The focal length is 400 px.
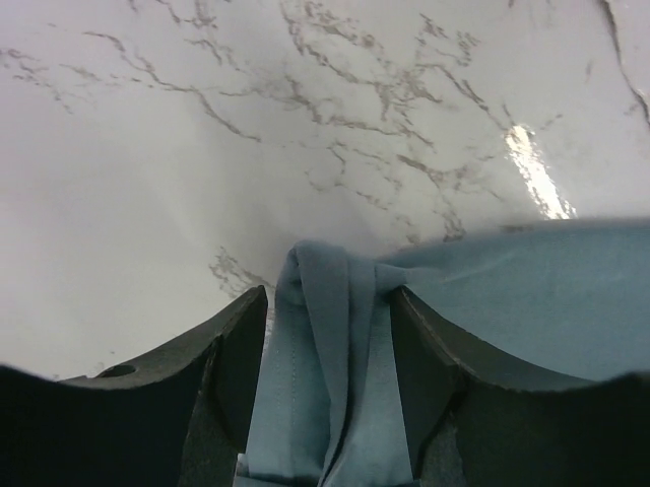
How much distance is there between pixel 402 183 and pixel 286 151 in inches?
1.68

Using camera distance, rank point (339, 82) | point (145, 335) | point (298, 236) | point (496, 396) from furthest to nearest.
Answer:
1. point (145, 335)
2. point (298, 236)
3. point (339, 82)
4. point (496, 396)

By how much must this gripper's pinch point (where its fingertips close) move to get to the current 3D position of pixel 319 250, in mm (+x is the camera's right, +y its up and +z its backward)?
(-3, 17, -1)

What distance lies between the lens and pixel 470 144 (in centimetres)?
13.4

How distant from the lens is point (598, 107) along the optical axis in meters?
0.126

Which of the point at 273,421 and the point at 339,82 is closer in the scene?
the point at 339,82

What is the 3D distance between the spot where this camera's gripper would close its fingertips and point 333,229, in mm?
24

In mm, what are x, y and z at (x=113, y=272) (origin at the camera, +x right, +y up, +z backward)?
(-92, -12, -168)

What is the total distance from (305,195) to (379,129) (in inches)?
1.39

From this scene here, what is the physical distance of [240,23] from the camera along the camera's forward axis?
0.427 ft

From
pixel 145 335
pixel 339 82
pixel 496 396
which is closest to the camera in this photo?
pixel 496 396

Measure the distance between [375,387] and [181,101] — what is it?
133 mm

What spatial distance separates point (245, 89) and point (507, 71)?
0.086 metres

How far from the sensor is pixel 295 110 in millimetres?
137

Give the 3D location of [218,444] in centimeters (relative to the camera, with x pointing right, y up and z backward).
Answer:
(-2.5, -4.4, -8.8)

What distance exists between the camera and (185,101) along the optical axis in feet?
0.461

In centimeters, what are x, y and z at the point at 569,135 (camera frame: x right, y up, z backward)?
(7.8, 3.6, -13.0)

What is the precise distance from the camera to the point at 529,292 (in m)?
0.145

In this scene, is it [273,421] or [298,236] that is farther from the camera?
[273,421]

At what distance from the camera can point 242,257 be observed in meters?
0.158

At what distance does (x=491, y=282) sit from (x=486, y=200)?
3.0 cm

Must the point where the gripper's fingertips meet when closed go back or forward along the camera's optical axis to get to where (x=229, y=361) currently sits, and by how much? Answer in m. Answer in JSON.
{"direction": "back", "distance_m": 0.054}

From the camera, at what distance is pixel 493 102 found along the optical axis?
129 mm

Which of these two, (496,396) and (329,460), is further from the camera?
(329,460)

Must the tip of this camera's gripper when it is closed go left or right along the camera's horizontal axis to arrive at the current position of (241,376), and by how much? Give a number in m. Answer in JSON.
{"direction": "left", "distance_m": 0.023}

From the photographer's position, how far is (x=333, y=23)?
0.416ft

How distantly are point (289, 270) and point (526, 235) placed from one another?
8.7 cm
